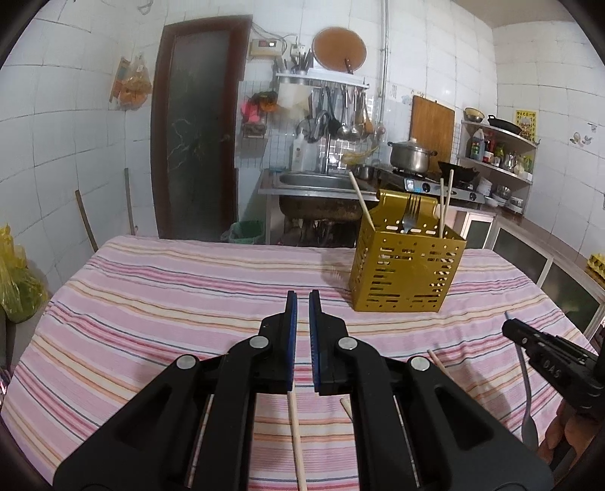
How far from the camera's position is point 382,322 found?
30.3cm

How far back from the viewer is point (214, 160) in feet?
4.642

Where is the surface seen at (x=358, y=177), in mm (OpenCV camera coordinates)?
(362, -409, 1443)

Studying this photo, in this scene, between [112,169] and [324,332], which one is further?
[112,169]

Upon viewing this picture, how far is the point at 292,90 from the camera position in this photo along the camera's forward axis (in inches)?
44.83

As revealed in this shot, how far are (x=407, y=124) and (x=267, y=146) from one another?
1014mm

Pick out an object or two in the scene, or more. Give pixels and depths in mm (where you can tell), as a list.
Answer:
- pot (410, 154): 1140 mm
- fork (410, 215): 332 mm
- gold perforated utensil caddy (406, 264): 292 mm
- table (151, 302): 276 mm
- spoon (528, 426)
- sink (314, 181): 1222 mm

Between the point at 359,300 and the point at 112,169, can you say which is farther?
the point at 112,169

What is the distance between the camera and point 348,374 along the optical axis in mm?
66

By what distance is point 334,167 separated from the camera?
1.442 meters

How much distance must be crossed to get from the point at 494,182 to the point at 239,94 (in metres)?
2.193

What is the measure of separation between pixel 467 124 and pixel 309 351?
2123 mm

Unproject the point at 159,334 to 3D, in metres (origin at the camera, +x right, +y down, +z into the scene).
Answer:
(-0.178, 0.116, 0.234)

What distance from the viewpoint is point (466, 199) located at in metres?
1.174

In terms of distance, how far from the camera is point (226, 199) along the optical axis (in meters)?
1.535

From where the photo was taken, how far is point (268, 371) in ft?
0.216

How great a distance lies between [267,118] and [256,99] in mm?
151

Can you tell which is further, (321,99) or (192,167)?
(192,167)
